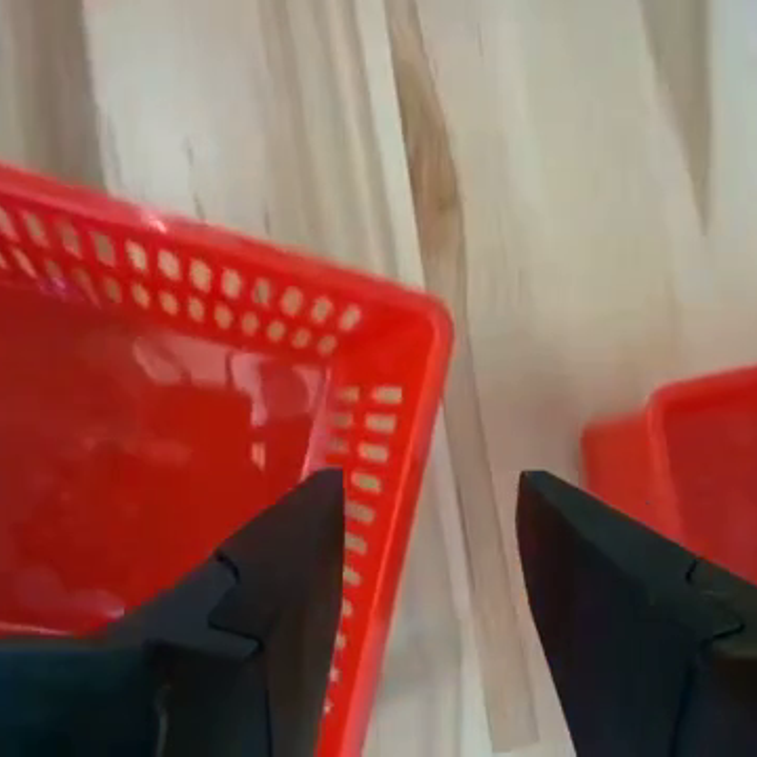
measured fingertip distance to the red basket at (64, 421):
11.5 cm
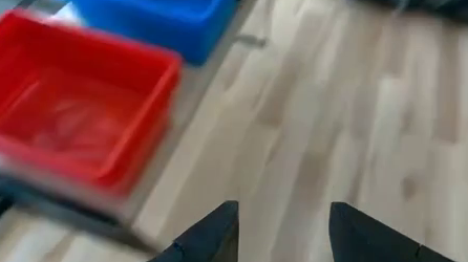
measured fingertip distance to the red basket at (54, 100):
29.7 cm
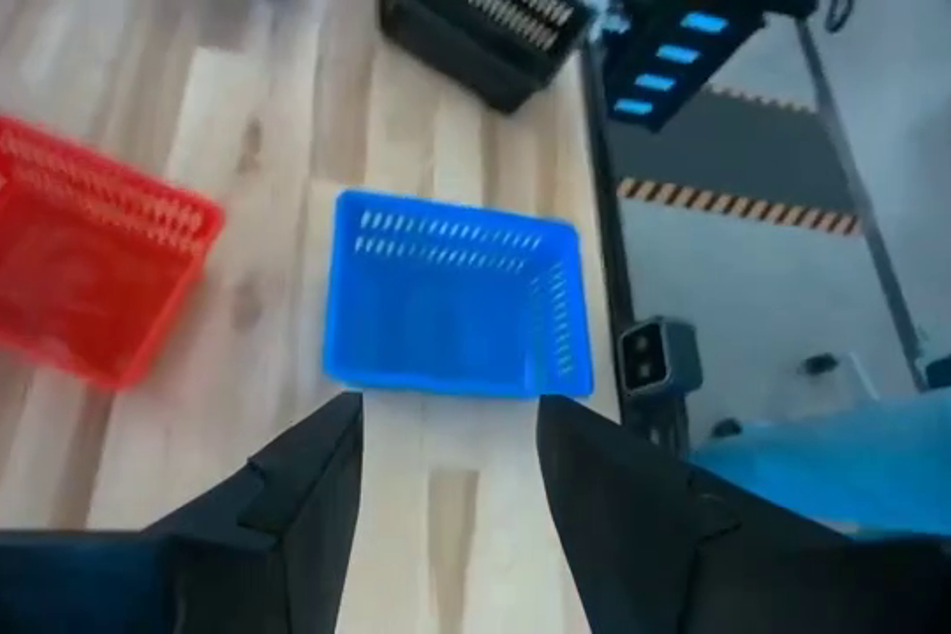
measured fingertip distance to the blue basket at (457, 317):
28.3 cm
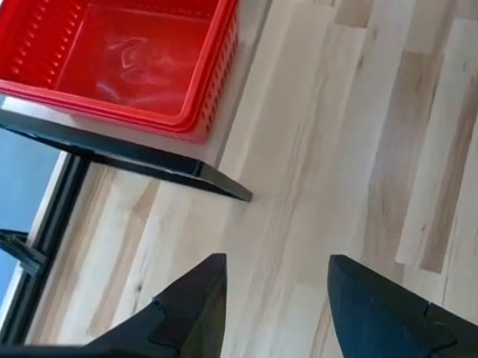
measured fingertip distance to the red baskets at (108, 52):
26.9 cm
